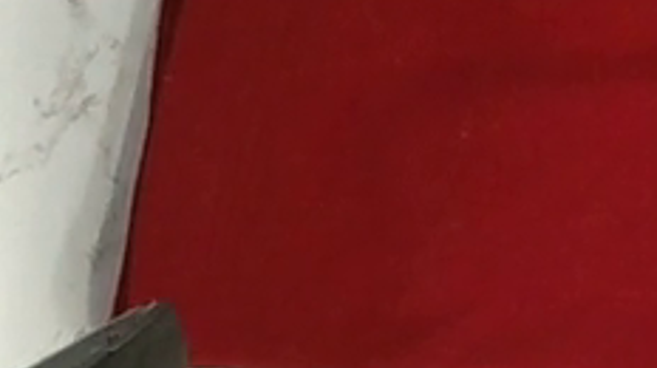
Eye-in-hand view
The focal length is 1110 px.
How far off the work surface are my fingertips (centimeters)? 13.1 cm
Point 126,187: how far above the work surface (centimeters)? 0.0 cm
